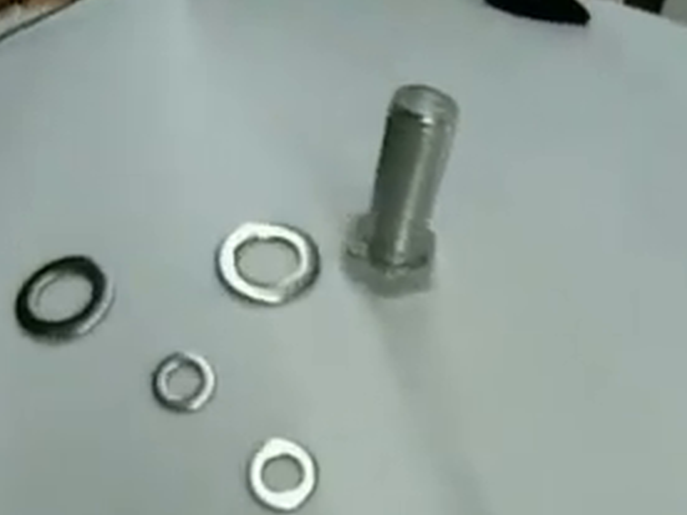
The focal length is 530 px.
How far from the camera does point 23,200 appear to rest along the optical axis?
19.6 centimetres

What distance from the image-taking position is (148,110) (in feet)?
0.80

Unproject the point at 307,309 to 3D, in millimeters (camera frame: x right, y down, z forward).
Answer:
(-12, 17, 171)

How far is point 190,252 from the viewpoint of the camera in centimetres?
18.2

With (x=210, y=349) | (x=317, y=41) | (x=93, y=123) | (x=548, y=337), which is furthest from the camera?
(x=317, y=41)

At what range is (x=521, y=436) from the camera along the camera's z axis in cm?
15.0

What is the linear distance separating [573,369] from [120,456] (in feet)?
0.49

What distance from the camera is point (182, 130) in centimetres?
23.4

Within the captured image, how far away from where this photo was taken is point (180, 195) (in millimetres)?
203

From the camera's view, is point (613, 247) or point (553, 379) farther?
point (613, 247)

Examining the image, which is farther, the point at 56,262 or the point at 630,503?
the point at 56,262

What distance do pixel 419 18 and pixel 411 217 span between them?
0.859 ft

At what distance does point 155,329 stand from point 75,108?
158mm

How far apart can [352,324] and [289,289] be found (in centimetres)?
2.4

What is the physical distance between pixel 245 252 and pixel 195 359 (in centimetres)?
4.7

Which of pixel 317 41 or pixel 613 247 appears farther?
pixel 317 41

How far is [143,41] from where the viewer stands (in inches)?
11.95

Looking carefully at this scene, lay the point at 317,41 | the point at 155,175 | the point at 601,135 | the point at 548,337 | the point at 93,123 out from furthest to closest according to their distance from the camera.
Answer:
the point at 317,41
the point at 601,135
the point at 93,123
the point at 155,175
the point at 548,337

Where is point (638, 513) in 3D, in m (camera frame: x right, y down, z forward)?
(0.100, 0.073, 0.137)

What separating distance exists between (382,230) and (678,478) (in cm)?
13.5

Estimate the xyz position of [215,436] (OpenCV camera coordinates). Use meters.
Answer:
(-0.035, 0.049, 0.137)

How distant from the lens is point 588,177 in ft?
0.82

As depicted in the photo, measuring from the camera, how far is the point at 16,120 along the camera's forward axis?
0.24 metres
